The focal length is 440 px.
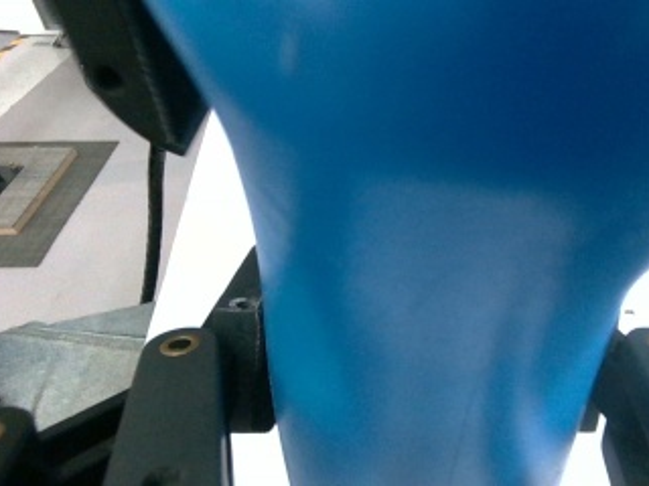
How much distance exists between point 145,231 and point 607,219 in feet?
4.498

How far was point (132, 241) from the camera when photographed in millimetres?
1276

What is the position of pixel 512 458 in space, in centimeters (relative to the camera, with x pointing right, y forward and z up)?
(3.1, 7.1, -3.6)

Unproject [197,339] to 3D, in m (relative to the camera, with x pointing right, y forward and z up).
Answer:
(-0.022, 0.077, -0.017)

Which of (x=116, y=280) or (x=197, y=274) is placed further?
(x=116, y=280)

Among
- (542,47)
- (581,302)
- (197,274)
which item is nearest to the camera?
(542,47)

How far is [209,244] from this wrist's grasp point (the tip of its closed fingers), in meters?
0.192

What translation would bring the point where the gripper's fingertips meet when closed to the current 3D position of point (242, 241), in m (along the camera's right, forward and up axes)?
(-0.068, 0.170, 0.007)

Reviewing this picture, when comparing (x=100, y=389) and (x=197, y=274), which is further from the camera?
(x=100, y=389)

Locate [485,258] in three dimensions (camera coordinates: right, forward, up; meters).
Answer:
(0.018, 0.049, -0.002)

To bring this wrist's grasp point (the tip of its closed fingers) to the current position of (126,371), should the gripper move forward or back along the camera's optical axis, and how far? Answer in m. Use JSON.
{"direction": "forward", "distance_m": 0.215}

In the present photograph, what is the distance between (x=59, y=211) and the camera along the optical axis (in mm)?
1386

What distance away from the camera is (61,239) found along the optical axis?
4.240 feet

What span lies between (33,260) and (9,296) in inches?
4.91

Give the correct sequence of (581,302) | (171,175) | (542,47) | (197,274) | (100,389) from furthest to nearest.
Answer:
(171,175), (100,389), (197,274), (581,302), (542,47)

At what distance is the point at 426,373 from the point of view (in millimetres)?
61

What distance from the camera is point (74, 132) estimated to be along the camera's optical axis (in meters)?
1.718

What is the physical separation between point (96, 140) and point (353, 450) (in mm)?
1856

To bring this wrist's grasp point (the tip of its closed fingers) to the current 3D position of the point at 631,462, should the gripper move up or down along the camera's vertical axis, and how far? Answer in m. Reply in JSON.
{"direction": "down", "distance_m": 0.027}

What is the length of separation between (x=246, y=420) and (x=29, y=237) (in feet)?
4.834

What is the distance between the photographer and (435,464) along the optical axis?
72 millimetres

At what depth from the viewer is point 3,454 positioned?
55 millimetres

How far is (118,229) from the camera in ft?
4.319

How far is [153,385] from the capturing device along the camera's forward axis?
2.58 inches

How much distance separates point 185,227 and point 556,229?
274 mm

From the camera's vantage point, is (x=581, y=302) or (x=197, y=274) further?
(x=197, y=274)

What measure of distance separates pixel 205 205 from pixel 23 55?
101.88 inches
